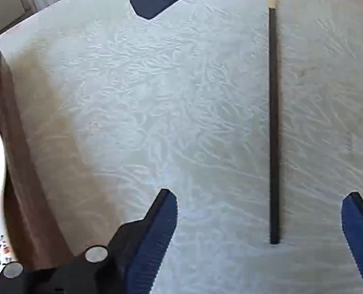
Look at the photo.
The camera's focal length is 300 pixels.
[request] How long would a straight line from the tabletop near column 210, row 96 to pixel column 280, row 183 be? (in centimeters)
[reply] 8.6 cm
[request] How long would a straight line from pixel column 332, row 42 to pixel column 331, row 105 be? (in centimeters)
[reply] 8.3 cm
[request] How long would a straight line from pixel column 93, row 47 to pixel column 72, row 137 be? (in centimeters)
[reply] 12.1 cm
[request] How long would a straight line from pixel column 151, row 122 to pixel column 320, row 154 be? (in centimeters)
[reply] 11.6 cm
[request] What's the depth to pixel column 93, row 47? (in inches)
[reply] 11.7 in
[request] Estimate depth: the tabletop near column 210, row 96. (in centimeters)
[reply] 21.8 cm
